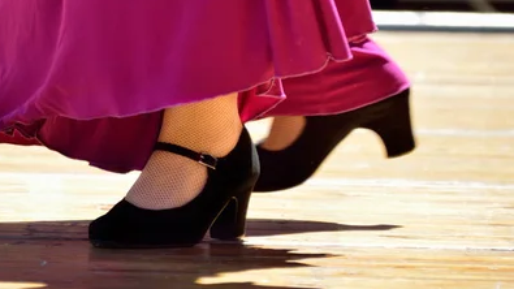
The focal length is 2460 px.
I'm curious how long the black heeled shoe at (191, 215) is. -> 0.2m
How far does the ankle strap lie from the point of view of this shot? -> 2.9m
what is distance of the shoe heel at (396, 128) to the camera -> 3.2m
